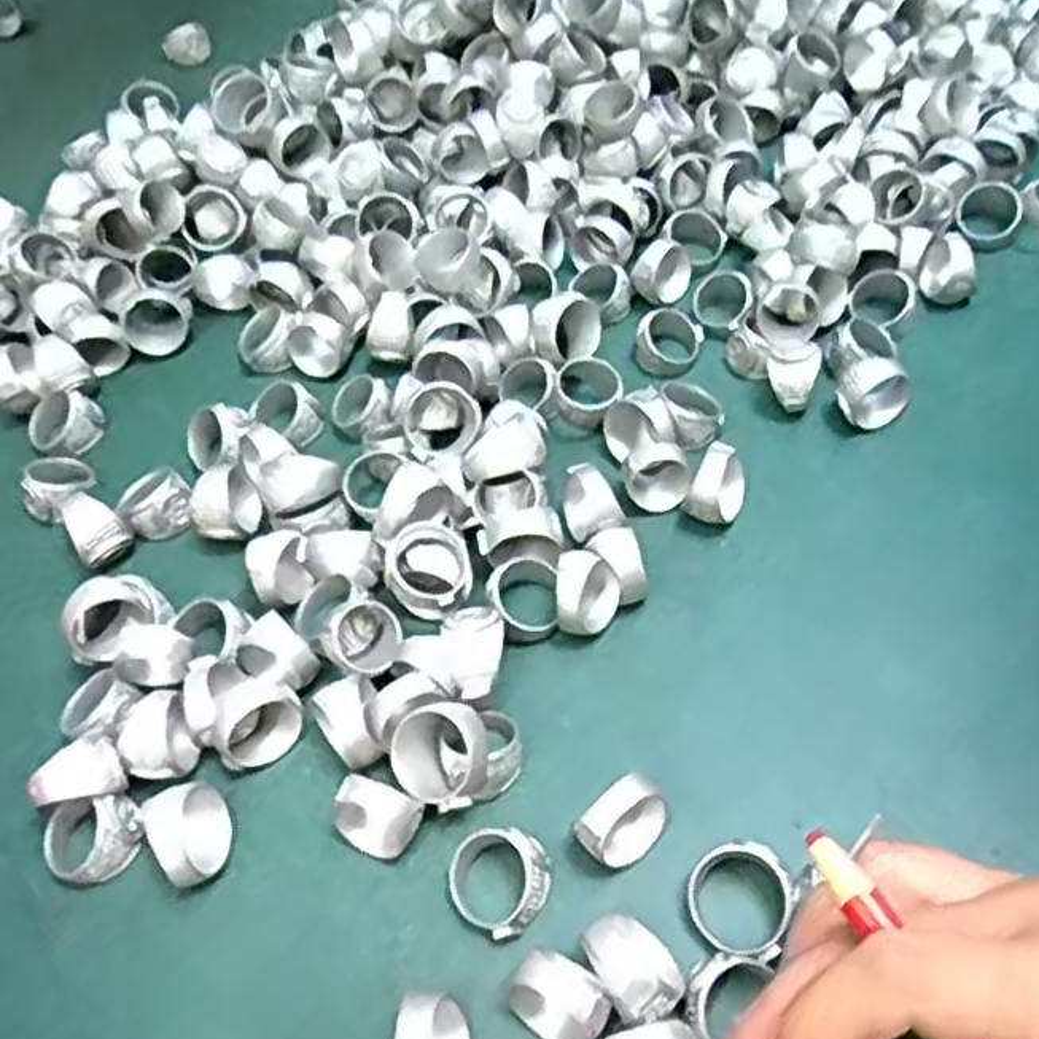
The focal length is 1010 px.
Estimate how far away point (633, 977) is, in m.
0.24
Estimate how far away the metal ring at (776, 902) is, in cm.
26.7
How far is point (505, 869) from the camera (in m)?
0.27
